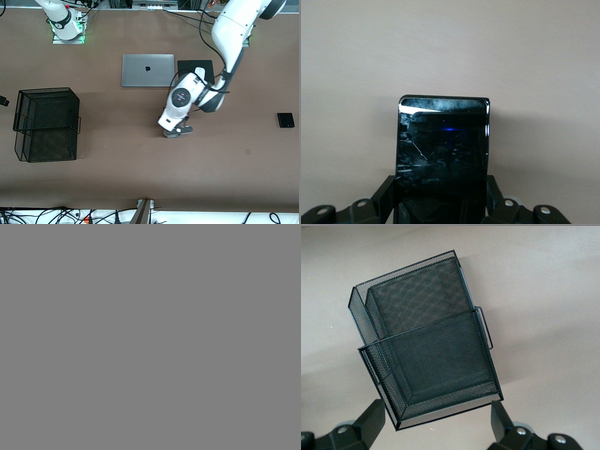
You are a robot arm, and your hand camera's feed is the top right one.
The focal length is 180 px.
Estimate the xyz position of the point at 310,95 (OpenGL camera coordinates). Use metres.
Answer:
(-0.151, 0.020, -0.191)

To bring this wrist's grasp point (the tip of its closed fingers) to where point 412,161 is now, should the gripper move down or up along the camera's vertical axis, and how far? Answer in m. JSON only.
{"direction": "up", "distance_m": 0.028}

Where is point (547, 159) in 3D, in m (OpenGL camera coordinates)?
(0.106, -0.051, -0.199)

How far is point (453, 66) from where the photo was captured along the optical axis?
18.7cm

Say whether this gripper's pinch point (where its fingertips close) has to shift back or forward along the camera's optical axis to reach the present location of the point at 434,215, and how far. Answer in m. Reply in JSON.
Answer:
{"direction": "back", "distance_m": 0.035}

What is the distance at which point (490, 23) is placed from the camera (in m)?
0.181

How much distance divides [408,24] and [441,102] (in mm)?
102

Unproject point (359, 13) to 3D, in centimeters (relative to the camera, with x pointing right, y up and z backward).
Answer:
(-9.3, 10.1, -18.0)

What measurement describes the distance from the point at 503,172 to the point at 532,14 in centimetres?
16.9

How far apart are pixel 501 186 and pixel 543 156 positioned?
2.26 inches

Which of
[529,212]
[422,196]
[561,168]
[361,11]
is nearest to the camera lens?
[529,212]

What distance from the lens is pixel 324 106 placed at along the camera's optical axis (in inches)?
7.59

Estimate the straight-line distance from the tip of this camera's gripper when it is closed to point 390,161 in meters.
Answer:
0.069

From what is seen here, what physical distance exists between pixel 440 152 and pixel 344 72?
139 millimetres

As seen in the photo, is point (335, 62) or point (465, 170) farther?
point (335, 62)

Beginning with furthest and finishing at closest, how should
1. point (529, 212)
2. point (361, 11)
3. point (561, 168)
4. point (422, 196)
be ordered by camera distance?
point (561, 168) > point (361, 11) > point (422, 196) > point (529, 212)

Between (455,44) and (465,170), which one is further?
(455,44)

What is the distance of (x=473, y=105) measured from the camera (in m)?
0.132

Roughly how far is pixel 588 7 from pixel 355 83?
24.8 centimetres

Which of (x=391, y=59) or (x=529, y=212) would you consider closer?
(x=529, y=212)

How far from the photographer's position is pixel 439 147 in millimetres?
131

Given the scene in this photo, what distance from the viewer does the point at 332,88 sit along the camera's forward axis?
0.190 meters

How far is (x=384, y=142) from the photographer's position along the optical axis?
198mm

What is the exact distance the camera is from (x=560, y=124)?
19.4 centimetres

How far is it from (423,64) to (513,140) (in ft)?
0.409

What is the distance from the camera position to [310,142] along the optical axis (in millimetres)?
198

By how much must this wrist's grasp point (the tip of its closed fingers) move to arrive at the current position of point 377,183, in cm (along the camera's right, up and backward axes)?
(-7.4, -1.6, -4.0)
